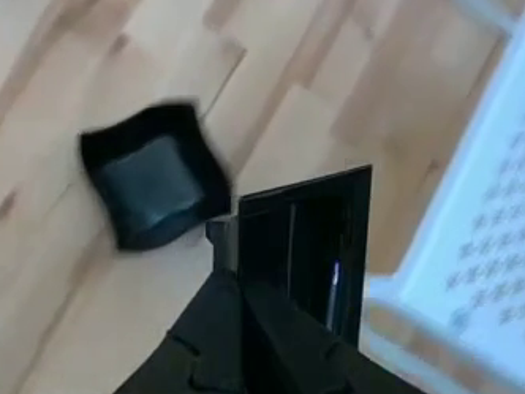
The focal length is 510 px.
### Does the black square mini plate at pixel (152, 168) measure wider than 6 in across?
no

